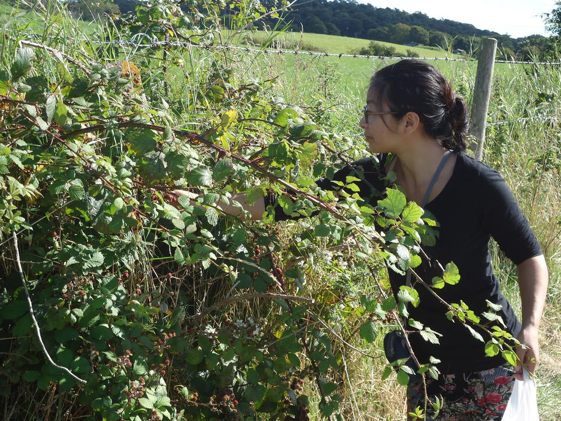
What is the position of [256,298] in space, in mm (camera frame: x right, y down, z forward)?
(-106, 385, 2459)

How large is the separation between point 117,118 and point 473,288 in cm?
137

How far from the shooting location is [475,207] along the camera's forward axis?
2.00 meters

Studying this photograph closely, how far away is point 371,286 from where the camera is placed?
2.94 m

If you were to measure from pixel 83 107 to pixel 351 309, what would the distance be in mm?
1408

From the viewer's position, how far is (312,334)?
1852 millimetres

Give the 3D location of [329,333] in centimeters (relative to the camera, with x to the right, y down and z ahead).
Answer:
(22, 55, 249)

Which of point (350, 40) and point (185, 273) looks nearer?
point (185, 273)

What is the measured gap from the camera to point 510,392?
6.66 feet

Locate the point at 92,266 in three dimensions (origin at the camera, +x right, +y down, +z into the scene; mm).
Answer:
(-564, 167, 1685)

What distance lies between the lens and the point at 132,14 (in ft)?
11.4

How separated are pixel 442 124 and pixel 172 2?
1.91m

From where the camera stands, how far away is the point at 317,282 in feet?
8.64

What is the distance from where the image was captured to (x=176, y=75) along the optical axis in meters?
3.13

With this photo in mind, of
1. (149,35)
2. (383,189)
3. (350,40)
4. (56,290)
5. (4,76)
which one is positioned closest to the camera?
(4,76)

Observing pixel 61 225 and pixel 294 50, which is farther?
pixel 294 50

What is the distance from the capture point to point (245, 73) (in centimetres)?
338

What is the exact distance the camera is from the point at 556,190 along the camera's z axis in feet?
15.8

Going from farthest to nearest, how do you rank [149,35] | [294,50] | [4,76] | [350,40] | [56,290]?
[350,40], [294,50], [149,35], [56,290], [4,76]

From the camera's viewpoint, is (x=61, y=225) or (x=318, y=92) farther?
(x=318, y=92)

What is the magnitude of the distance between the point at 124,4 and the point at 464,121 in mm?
2899

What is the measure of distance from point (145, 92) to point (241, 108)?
1.40 feet

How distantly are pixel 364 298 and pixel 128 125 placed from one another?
78cm
